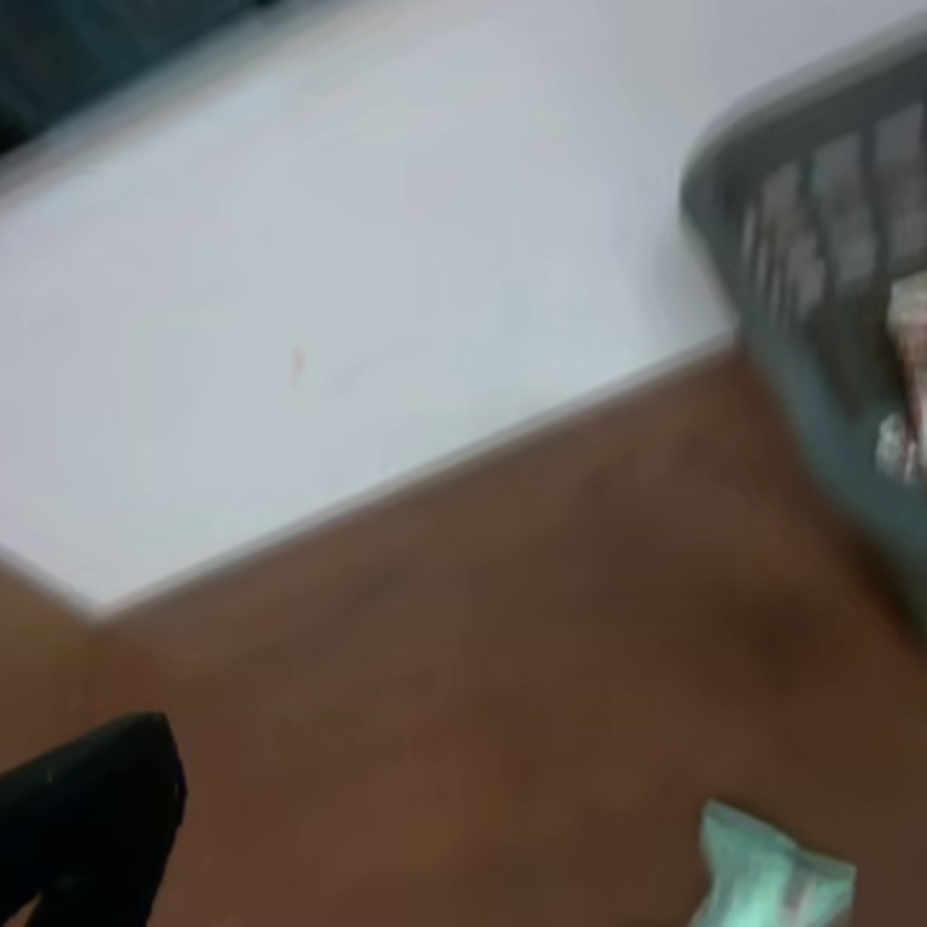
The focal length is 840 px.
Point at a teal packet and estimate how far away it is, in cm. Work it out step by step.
Pixel: (784, 887)
Opposite edges: (710, 864), (854, 879)
Size in pixels = sqrt((854 - 710)^2 + (879 - 864)^2) = 145 px
Physical size: about 7.7 cm
Depth = focal length * physical size / size in pixels = 840 * 7.7 / 145 = 44.6 cm
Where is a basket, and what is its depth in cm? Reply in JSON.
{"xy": [858, 189], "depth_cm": 47.6}
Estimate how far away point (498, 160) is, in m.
0.584
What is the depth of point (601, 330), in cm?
70.8
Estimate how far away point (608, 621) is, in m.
0.616
